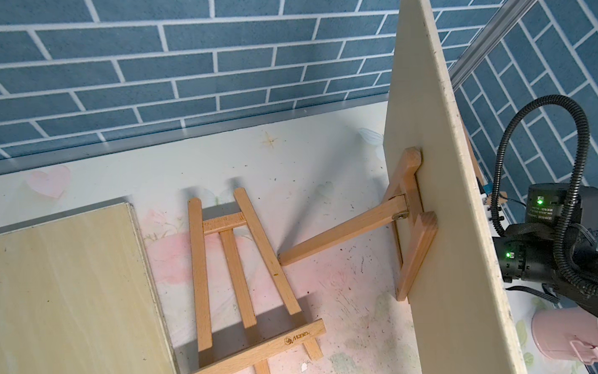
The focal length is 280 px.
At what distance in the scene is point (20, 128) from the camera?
0.43 m

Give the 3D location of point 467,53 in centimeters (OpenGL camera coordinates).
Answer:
(39.1, 28.3, -67.4)

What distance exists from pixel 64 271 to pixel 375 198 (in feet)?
1.63

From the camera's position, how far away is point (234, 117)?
567mm

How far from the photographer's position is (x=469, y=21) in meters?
0.58

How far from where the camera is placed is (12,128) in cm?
42.7

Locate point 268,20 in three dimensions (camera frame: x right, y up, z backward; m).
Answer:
(-0.039, 0.209, -0.429)

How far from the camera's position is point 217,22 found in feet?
1.33

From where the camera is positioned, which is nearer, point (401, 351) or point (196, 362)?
point (196, 362)

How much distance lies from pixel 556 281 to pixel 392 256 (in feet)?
0.79

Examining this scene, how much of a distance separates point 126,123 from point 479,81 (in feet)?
2.48

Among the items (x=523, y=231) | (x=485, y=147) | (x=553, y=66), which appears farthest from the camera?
(x=485, y=147)

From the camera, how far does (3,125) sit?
0.42 m

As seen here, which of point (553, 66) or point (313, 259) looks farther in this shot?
point (553, 66)

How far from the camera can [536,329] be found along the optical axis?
0.50 m

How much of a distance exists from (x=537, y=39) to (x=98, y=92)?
781 millimetres

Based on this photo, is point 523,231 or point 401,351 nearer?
point 523,231

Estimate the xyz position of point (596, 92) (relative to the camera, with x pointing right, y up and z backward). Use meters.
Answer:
(0.539, 0.160, -0.502)

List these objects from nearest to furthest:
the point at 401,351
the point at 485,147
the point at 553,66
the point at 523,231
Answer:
1. the point at 523,231
2. the point at 401,351
3. the point at 553,66
4. the point at 485,147

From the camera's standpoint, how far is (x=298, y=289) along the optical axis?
448 mm

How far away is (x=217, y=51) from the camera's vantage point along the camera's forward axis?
44.1cm

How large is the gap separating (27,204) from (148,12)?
0.982 feet

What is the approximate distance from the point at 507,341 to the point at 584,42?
0.62 metres
